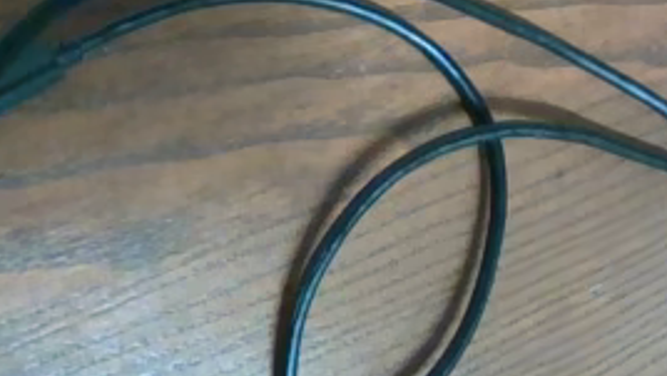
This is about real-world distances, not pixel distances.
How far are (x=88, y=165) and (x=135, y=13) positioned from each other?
36 mm

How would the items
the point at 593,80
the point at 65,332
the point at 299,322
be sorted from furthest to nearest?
the point at 593,80 → the point at 299,322 → the point at 65,332

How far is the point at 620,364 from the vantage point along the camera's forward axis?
0.24 meters

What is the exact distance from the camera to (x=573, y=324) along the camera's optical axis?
0.24 meters

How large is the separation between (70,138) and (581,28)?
152 millimetres

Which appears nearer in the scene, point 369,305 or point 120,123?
point 120,123

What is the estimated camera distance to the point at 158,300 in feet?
0.61

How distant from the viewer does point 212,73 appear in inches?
7.60

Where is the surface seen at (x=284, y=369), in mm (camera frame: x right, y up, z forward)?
(-12, -44, 195)

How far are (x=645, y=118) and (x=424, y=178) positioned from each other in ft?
0.28

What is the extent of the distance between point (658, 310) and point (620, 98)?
0.222 ft

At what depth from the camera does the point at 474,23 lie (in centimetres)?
22.6

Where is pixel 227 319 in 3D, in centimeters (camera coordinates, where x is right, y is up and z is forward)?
(-2.5, -3.1, 19.2)

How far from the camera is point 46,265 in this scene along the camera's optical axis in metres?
0.18

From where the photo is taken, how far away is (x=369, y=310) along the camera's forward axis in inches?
8.19

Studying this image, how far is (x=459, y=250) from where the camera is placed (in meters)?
0.22

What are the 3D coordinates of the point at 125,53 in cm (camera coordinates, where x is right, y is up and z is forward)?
(-4.7, 3.1, 18.5)

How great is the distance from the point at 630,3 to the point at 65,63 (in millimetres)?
171

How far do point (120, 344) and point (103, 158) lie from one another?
0.137ft

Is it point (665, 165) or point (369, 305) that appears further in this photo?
point (665, 165)

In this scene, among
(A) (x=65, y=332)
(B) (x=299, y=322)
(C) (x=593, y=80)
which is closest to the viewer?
(A) (x=65, y=332)

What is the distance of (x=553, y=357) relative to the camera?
0.764ft
